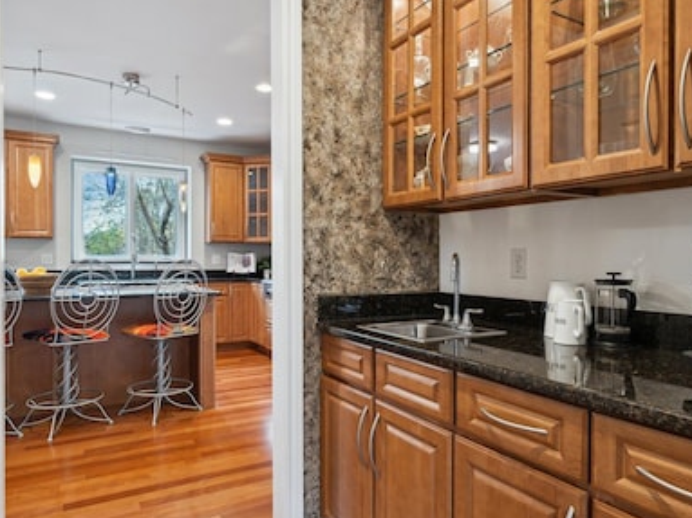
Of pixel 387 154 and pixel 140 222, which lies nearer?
pixel 387 154

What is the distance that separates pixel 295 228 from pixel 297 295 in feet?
0.87

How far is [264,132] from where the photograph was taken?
6.24 metres

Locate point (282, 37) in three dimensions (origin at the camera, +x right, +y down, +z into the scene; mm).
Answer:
(-252, -886, 2001)

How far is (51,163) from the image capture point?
5580mm

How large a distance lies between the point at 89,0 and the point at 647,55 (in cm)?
302

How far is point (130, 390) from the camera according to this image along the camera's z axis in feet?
12.9

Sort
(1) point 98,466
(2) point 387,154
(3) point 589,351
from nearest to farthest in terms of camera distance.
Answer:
1. (3) point 589,351
2. (2) point 387,154
3. (1) point 98,466

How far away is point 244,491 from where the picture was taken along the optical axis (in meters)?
2.61

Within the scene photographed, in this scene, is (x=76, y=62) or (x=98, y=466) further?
(x=76, y=62)

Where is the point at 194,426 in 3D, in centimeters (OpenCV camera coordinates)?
(-105, 115, 357)

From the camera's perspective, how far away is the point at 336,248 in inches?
84.4

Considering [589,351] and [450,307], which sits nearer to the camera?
[589,351]

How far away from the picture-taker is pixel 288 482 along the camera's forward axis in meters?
2.06

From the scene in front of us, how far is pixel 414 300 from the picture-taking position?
91.7 inches

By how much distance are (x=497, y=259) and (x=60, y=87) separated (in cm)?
430

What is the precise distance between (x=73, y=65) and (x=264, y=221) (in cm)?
319

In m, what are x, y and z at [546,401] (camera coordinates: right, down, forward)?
(0.45, 0.32, 1.16)

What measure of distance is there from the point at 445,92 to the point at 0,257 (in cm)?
156

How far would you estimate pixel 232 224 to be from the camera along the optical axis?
673 centimetres

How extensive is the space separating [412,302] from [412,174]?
1.95 ft

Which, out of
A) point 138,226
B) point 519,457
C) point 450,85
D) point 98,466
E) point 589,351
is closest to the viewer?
point 519,457

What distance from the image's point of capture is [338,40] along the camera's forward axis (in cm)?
212
